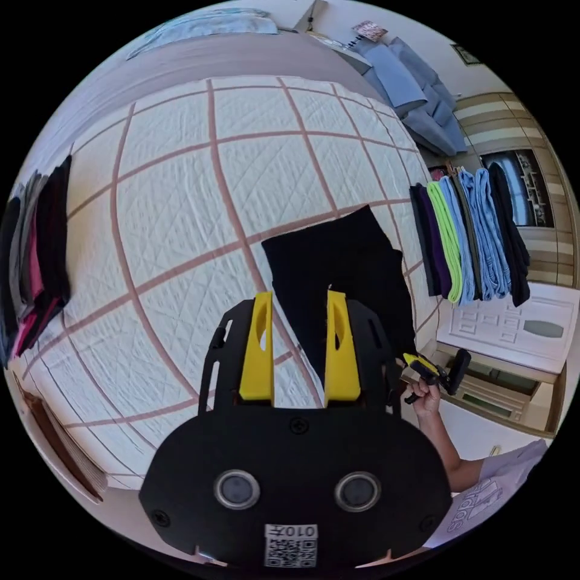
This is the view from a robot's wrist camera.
* **the checked quilt at (181, 199) depth:** 177 millimeters
* **farther from lens, the spot at pixel (219, 289) or the black hoodie at (344, 272):** the black hoodie at (344, 272)
* **the spot at pixel (310, 364) camera range:** 267 millimeters
